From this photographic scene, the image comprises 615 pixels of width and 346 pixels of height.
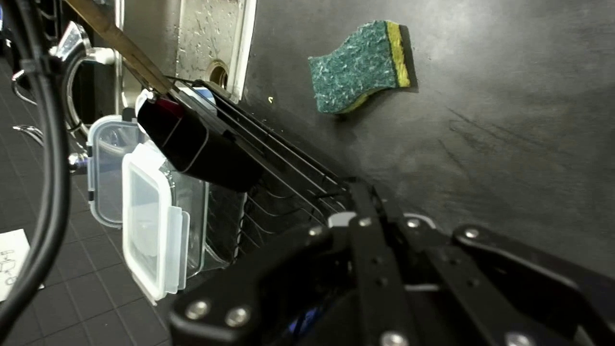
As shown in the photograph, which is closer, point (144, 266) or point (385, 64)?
point (385, 64)

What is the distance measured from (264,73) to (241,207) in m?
0.199

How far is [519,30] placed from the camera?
28.8 centimetres

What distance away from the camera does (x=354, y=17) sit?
396mm

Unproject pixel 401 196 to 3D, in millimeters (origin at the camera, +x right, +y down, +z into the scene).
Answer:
(103, 26, 387)

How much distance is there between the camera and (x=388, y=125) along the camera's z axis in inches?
15.16

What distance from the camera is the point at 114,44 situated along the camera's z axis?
28.1cm

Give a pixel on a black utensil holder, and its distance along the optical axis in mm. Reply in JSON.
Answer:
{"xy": [230, 165], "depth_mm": 378}

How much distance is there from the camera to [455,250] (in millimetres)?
104

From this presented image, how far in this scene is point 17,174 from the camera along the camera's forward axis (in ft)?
2.711

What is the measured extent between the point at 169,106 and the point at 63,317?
0.411 meters

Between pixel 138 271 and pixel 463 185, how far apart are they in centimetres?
44.1

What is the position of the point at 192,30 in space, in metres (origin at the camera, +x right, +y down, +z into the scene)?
(-0.289, -0.359, 0.887)

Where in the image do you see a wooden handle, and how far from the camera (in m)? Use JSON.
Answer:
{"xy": [125, 48], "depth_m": 0.287}

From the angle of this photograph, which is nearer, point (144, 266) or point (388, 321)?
point (388, 321)

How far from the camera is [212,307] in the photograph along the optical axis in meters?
0.085

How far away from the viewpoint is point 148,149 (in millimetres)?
452

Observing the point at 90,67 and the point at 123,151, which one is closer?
the point at 123,151
